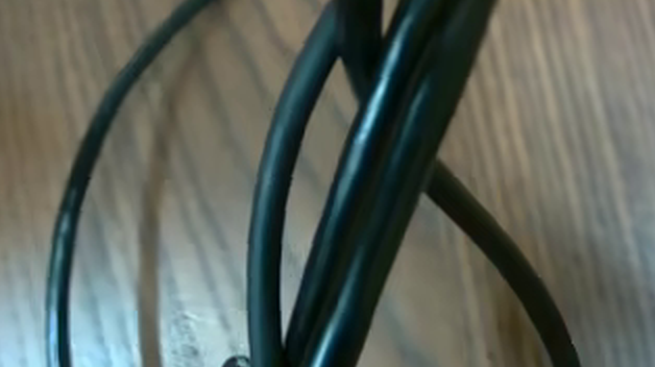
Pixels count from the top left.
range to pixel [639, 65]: 0.147m
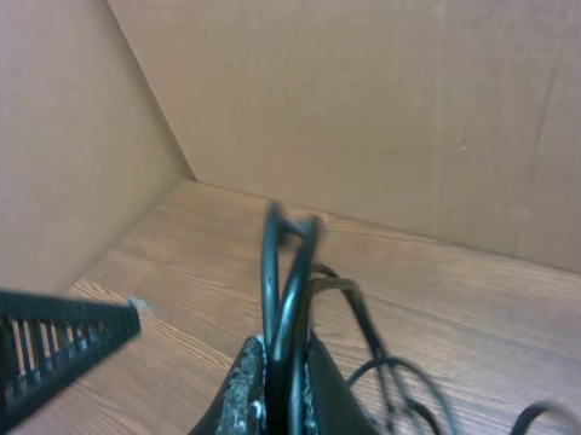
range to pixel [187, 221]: 1.010m
